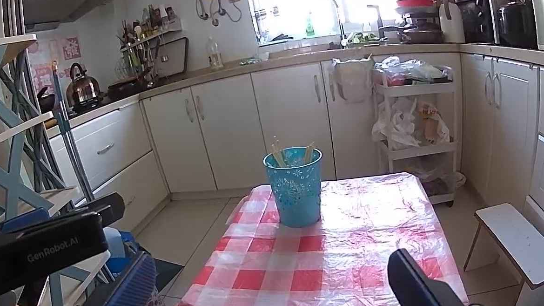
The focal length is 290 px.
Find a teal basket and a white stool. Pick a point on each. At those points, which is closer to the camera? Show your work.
Teal basket: at (297, 185), depth ≈ 61.1 cm
White stool: at (508, 221), depth ≈ 68.2 cm
Compare the depths: 61.1 < 68.2
Answer: teal basket
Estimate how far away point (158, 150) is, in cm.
177.1
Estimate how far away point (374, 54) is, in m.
1.25
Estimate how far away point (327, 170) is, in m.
1.58
